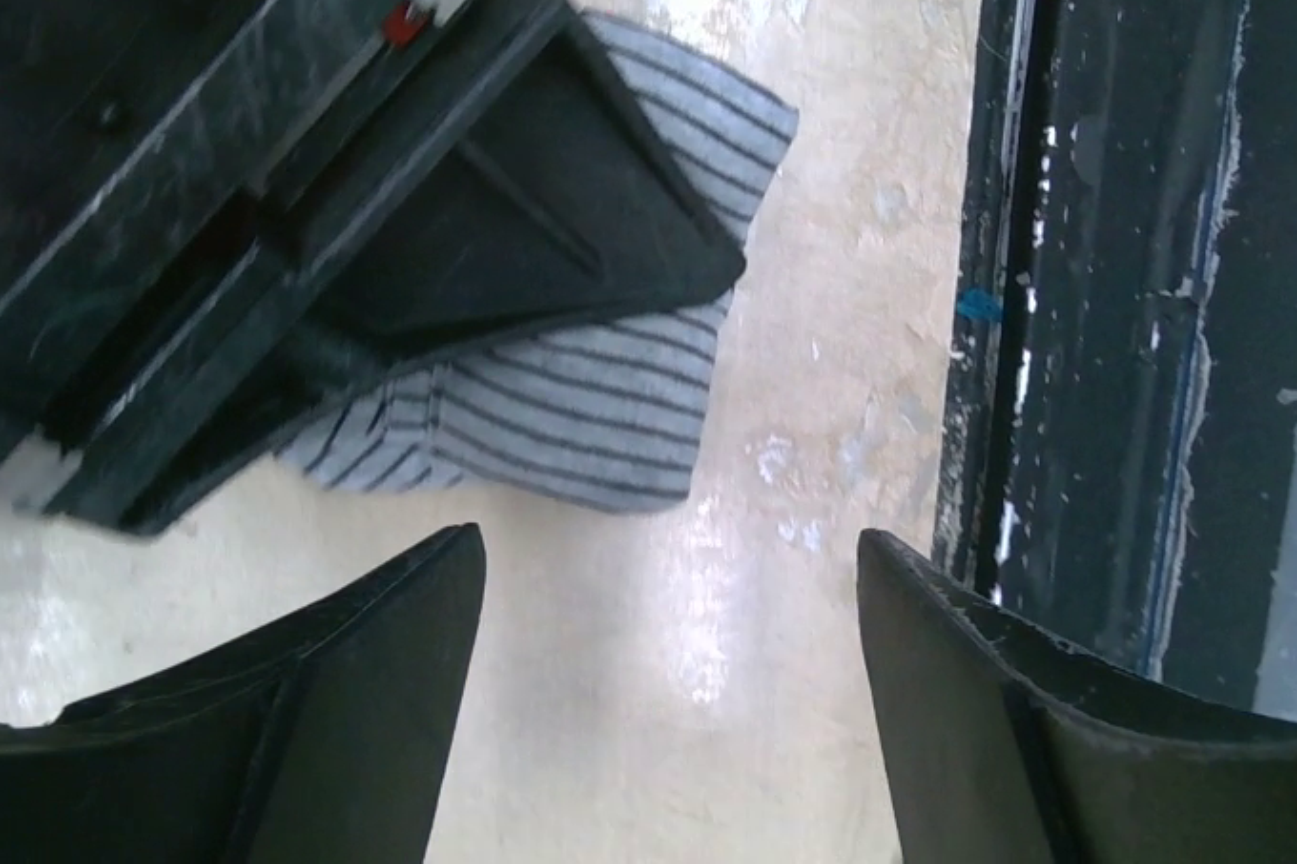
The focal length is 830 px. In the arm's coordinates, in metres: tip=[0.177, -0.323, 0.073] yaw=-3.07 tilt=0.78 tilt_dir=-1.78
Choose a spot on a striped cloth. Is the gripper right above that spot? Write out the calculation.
Striped cloth: at (559, 414)
Where the gripper would land: (635, 511)
Error right in the picture ≈ -0.017 m
Error up in the picture ≈ 0.021 m
Picture right, in the arm's axes = (cos(yaw), sin(yaw)) = (cos(-3.07), sin(-3.07)) = (-0.997, -0.072)
Picture up, in the arm's axes = (-sin(yaw), cos(yaw)) = (0.072, -0.997)
Move = error right * picture right + error up * picture up = -0.017 * (-0.997, -0.072) + 0.021 * (0.072, -0.997) = (0.018, -0.020) m
New position = tip + move = (0.177, -0.323) + (0.018, -0.020) = (0.195, -0.343) m
Distance to move = sqrt(0.018^2 + (-0.020)^2) = 0.027 m
Lined up (within 0.02 m)? 0.027 >= 0.02, so no
